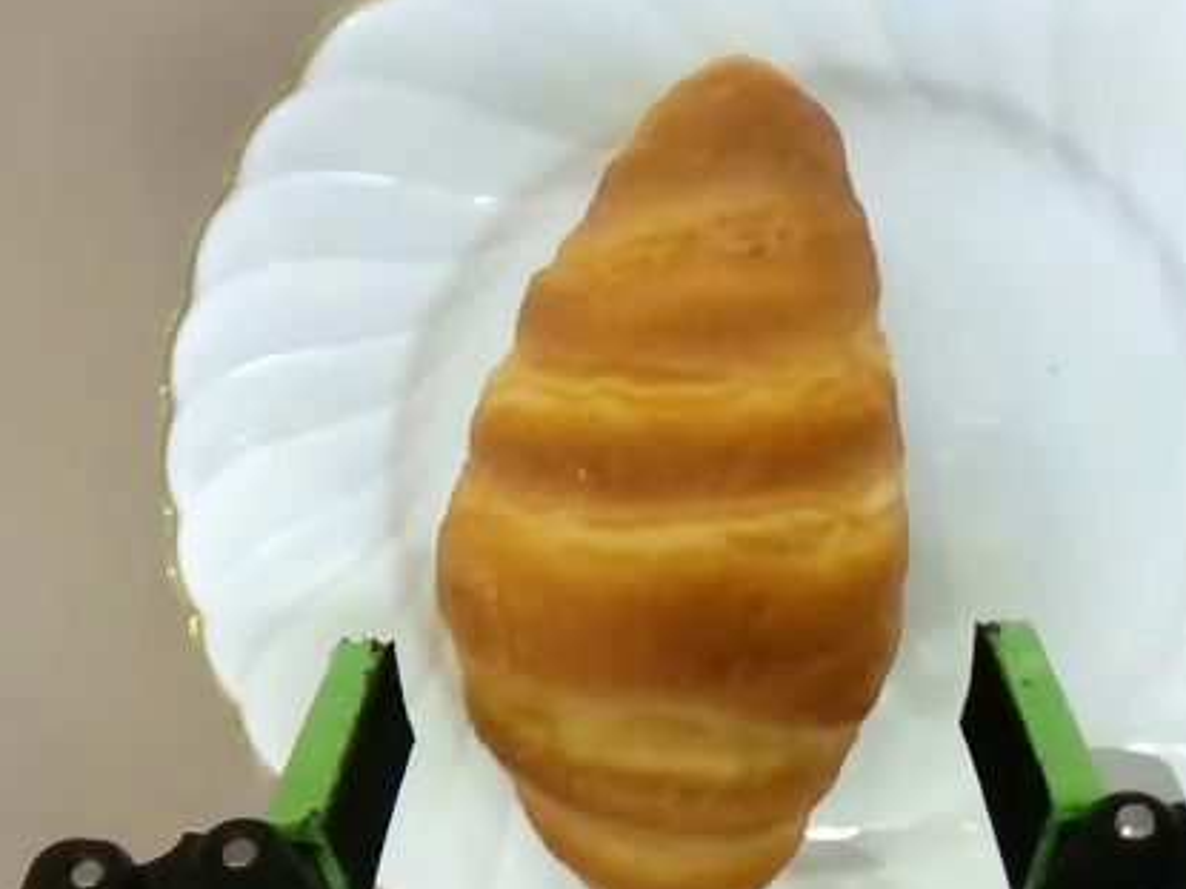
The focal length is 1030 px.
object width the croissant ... 64 mm
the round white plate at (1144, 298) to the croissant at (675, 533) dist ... 85 mm
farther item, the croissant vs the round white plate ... the round white plate
